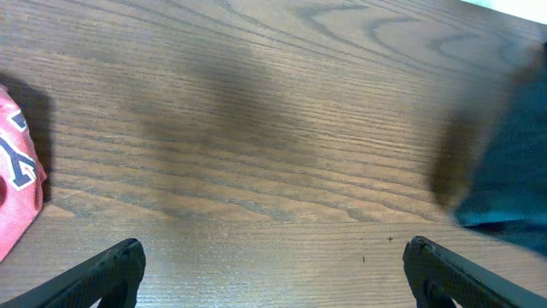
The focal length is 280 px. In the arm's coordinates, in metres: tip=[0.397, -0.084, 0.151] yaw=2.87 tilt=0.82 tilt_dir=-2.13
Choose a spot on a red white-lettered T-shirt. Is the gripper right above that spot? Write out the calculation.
Red white-lettered T-shirt: pixel (21, 169)
Going straight down, the gripper lands at: (218, 248)
Error right in the image ~ -0.142 m
Error up in the image ~ 0.050 m
Image right, in the arm's axes = (cos(yaw), sin(yaw)) = (cos(2.87), sin(2.87)) = (-0.963, 0.268)
Image up, in the arm's axes = (-sin(yaw), cos(yaw)) = (-0.268, -0.963)
Move = error right * image right + error up * image up = -0.142 * (-0.963, 0.268) + 0.050 * (-0.268, -0.963) = (0.123, -0.086) m
Goal = tip + move = (0.397, -0.084) + (0.123, -0.086) = (0.520, -0.170) m
Distance to move = sqrt(0.123**2 + (-0.086)**2) = 0.150 m
Lined up (within 0.02 m)? 0.150 >= 0.02, so no
